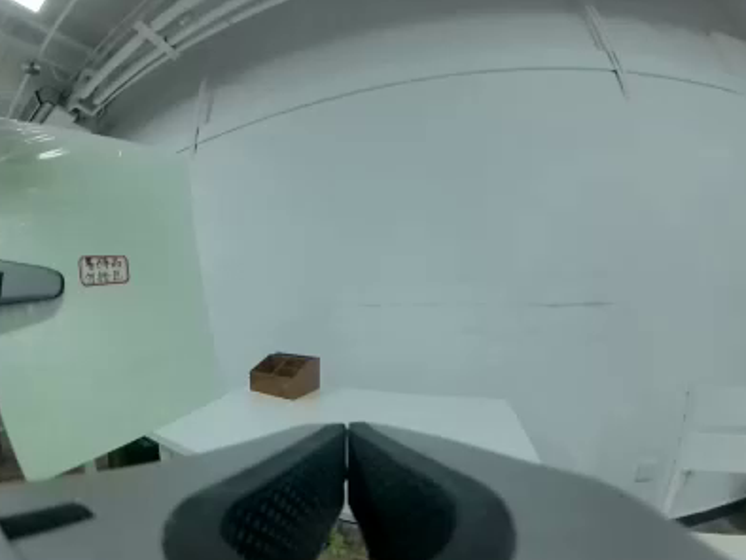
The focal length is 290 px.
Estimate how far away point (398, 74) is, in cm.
124.4
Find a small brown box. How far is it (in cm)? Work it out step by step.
Location: (284, 371)
Edge pixels: (250, 375), (319, 375)
Size in the image = 319 - 250 = 69 px
Physical size ≈ 23.9 cm
Depth = focal length · physical size / size in the image = 290 · 23.9 / 69 = 100.4 cm
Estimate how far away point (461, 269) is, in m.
1.087
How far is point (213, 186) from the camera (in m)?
1.658
